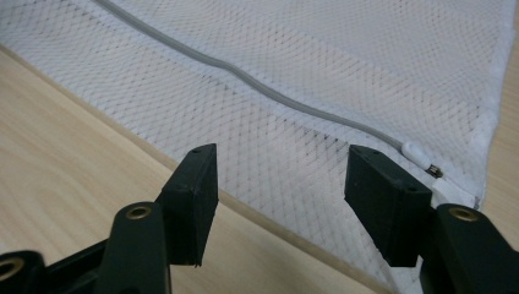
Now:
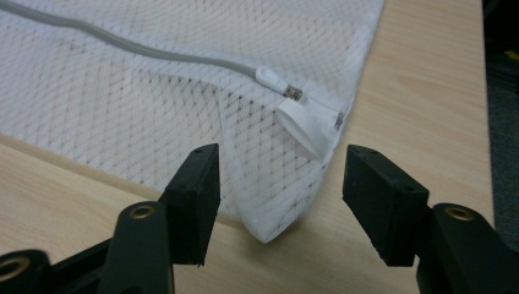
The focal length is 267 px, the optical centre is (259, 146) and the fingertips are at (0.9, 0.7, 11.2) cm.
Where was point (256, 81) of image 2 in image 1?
[401, 153]
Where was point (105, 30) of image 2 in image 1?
[251, 75]
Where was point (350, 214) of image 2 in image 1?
out of view
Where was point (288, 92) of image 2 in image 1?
[430, 169]
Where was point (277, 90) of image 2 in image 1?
[421, 165]
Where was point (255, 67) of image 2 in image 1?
[400, 140]
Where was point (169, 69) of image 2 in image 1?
[315, 124]
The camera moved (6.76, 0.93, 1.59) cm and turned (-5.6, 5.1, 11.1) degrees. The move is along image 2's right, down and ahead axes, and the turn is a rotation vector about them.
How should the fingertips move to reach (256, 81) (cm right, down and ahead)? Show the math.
In image 1: (401, 153)
Lens distortion: small
Corrected for the turn = (401, 153) rotated by (5.6, -5.1, -11.1) degrees = (369, 103)
Shift in x = 369 − 256 = 113 px
Pixels from centre = 369 − 259 = 110 px
Depth = (focal length × move right − pixels from centre × move ahead) / shift = (267 × 6.76 − 110 × 1.59) / 113 = (1804.92 − 174.9) / 113 = 1630.02 / 113 = 14.4 cm
Right of the camera = (x − centre x) × depth / focal length = (256 − 259) × 14.4 / 267 = -0.2 cm
Down from the camera = (y − centre y) × depth / focal length = (81 − 146) × 14.4 / 267 = -3.5 cm
From the fingertips = (right, down, depth) − fingertips = (-0.2, -3.5, 14.4) − (0.9, 0.7, 11.2) = (-1.1, -4.2, 3.2) cm
Between the fingers? no
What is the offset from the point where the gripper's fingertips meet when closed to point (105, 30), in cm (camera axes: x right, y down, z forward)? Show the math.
In image 1: (251, 75)
Lens distortion: small
Corrected for the turn = (251, 75) rotated by (5.6, -5.1, -11.1) degrees = (210, 51)
Shift in x = 210 − 105 = 105 px
Pixels from centre = 210 − 259 = -49 px
Depth = (focal length × move right − pixels from centre × move ahead) / shift = (267 × 6.76 − (-49) × 1.59) / 105 = (1804.92 − (-77.91)) / 105 = 1882.83 / 105 = 17.9 cm
Right of the camera = (x − centre x) × depth / focal length = (105 − 259) × 17.9 / 267 = -10.3 cm
Down from the camera = (y − centre y) × depth / focal length = (30 − 146) × 17.9 / 267 = -7.8 cm
From the fingertips = (right, down, depth) − fingertips = (-10.3, -7.8, 17.9) − (0.9, 0.7, 11.2) = (-11.2, -8.5, 6.7) cm
Between the fingers? no
